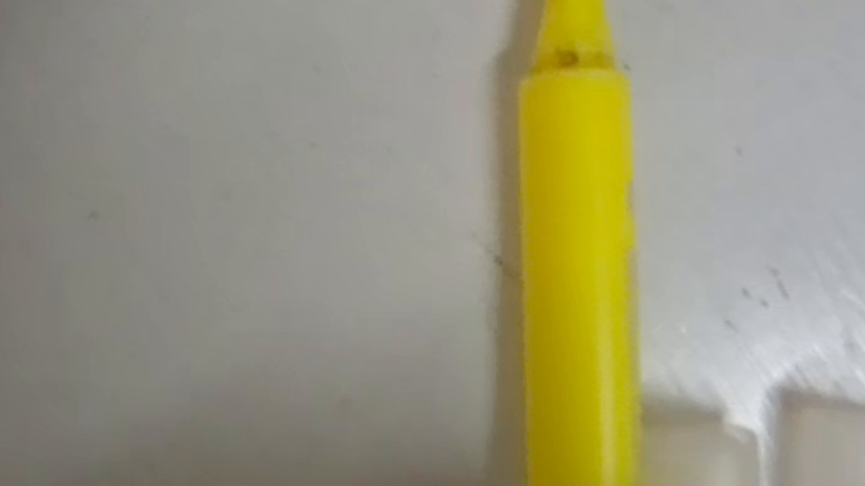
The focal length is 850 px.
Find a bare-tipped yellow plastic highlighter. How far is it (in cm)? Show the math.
Location: (575, 94)
Endpoints: (526, 392), (637, 388)
Size in pixels = √((637 - 526)² + (392 - 388)²) = 111 px
Actual size ≈ 1.4 cm
Distance from the camera = focal length × actual size / size in pixels = 850 × 1.4 / 111 = 10.7 cm
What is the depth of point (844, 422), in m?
0.119
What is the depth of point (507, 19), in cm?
11.5
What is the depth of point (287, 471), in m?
0.109
